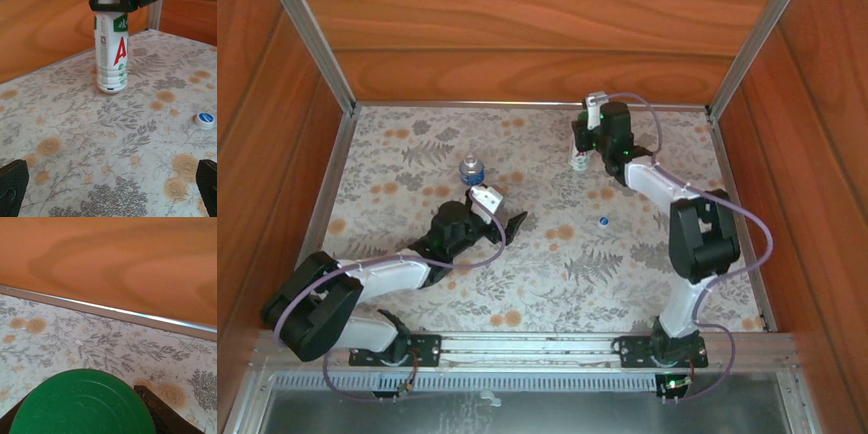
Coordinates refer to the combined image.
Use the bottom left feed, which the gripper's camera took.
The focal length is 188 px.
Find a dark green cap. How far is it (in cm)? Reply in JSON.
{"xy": [83, 409], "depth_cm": 6.2}
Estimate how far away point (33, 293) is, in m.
0.434
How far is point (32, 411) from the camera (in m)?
0.064
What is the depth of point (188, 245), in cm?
27.1
